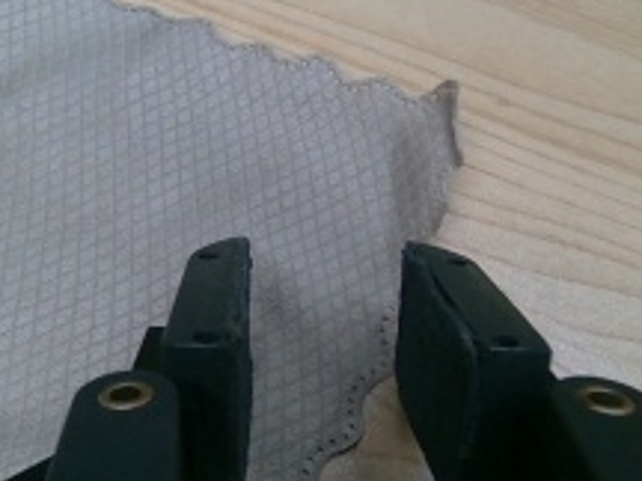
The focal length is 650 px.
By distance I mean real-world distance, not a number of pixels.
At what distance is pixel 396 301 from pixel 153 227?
4.9cm

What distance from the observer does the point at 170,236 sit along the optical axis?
117mm

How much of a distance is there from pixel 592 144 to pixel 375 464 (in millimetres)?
81

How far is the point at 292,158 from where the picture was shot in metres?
0.113

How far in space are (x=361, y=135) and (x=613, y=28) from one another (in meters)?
0.075

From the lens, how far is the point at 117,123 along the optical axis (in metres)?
0.130

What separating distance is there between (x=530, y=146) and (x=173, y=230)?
0.074 meters

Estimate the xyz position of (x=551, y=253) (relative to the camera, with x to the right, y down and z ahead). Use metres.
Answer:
(0.043, 0.003, 0.125)

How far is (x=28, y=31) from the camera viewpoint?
138mm

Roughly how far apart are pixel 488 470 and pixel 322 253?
0.042 metres

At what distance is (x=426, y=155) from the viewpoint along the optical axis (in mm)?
129

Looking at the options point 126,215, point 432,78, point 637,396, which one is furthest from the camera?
point 432,78

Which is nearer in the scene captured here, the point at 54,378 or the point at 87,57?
the point at 54,378

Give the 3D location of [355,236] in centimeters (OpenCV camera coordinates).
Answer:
(0.5, -0.1, 10.5)

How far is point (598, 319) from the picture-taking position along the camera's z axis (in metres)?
0.119

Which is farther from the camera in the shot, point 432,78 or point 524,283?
point 432,78

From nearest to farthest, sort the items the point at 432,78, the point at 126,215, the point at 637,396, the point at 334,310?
the point at 637,396, the point at 334,310, the point at 126,215, the point at 432,78

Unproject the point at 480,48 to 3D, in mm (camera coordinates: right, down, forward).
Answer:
(35, -42, 148)

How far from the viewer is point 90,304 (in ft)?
0.366

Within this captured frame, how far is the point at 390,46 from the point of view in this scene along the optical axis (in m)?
0.146

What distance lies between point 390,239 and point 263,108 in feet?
0.119

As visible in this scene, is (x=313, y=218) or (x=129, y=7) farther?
(x=129, y=7)

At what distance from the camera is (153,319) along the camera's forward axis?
107 millimetres
